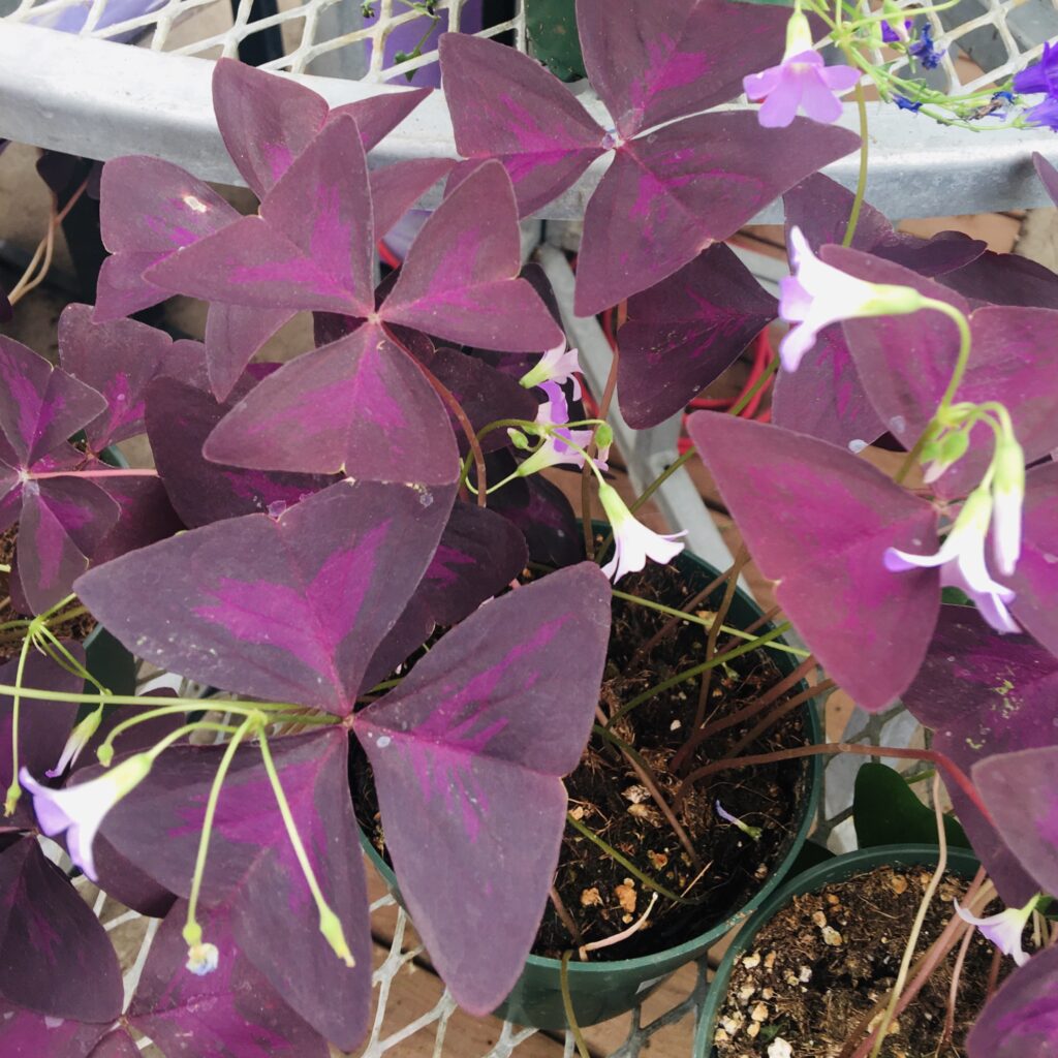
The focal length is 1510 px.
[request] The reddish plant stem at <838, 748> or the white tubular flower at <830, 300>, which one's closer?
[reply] white tubular flower
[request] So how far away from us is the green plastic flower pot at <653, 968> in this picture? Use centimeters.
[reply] 30.1
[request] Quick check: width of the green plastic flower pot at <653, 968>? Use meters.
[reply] 0.092
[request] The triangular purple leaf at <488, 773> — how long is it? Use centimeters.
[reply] 6.6
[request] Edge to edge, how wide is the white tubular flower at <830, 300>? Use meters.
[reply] 0.020
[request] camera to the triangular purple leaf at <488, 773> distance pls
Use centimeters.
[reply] 24.0
